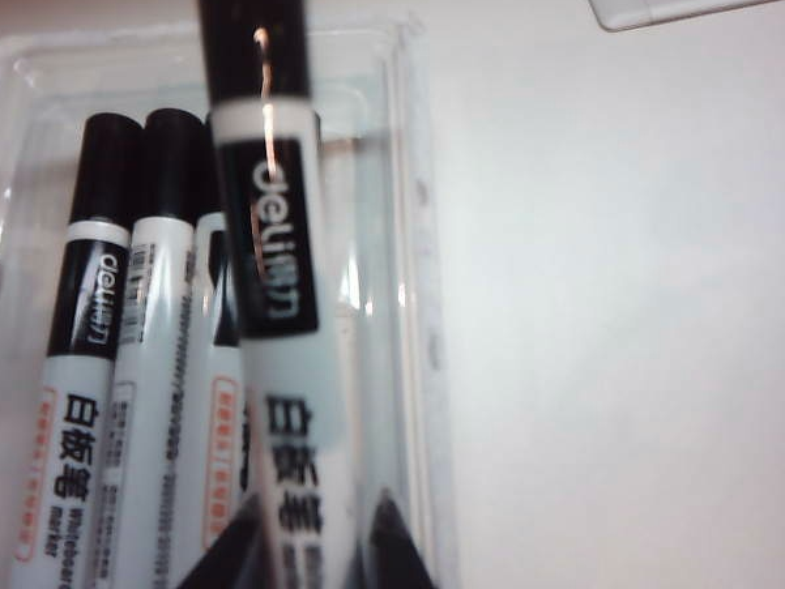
left/right shift for the marker at <51, 555>: 5 centimeters left
EE vertical move in image to aim at the marker at <51, 555>: down
camera depth of the marker at <51, 555>: 12 centimeters
